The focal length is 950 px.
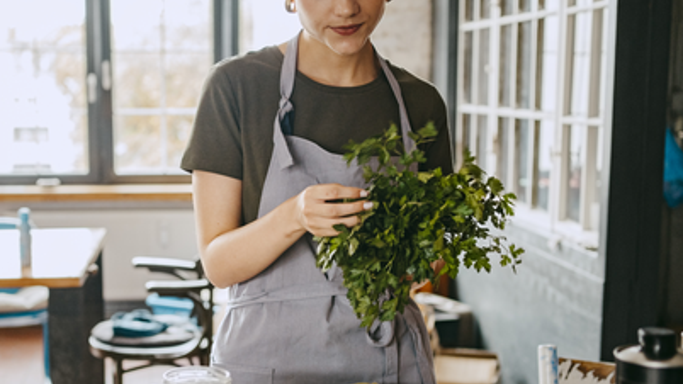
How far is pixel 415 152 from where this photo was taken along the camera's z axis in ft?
5.08

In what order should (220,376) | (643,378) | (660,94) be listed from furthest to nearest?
(660,94) → (220,376) → (643,378)

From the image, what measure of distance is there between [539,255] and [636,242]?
0.71 metres

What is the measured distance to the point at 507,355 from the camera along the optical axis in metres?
4.54

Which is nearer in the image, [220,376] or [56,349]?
[220,376]

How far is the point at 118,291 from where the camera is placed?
6046 millimetres

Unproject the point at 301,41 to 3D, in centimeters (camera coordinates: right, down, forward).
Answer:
(-8, -30, 194)

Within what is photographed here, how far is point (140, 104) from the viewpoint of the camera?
6239 millimetres

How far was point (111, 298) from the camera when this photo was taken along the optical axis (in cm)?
604

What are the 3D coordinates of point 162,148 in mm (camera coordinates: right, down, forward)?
(-1207, -292, 6327)

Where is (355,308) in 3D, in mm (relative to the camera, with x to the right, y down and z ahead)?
(23, 190, 1538)

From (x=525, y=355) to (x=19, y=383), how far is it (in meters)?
2.65

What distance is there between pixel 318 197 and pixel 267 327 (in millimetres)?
379

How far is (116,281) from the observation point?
19.8 ft

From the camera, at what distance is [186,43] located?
6234 mm

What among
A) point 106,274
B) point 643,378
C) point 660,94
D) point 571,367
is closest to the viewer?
point 643,378

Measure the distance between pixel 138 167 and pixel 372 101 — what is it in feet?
15.1

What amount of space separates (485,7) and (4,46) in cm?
310

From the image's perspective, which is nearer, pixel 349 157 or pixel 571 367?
pixel 349 157

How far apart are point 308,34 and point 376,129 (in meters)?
0.23

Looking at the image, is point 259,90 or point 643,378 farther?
point 259,90

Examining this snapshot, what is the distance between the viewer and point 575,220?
389 cm

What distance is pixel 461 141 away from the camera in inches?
213
